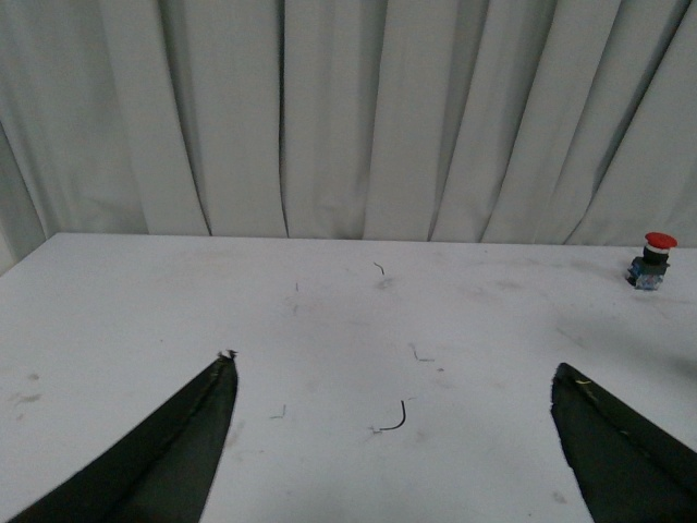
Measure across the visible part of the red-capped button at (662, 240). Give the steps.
Physical size ≈ 3.6 cm
Edge pixels: (647, 240), (675, 240)
Apparent size = 675 - 647 = 28 px
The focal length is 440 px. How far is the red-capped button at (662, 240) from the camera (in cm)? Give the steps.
Distance = focal length × physical size / apparent size = 440 × 3.6 / 28 = 56.6 cm
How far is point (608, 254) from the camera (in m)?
0.699
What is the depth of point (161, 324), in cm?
51.4
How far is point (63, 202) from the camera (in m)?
0.660
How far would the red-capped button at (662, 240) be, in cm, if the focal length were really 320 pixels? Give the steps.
Distance = focal length × physical size / apparent size = 320 × 3.6 / 28 = 41.1 cm
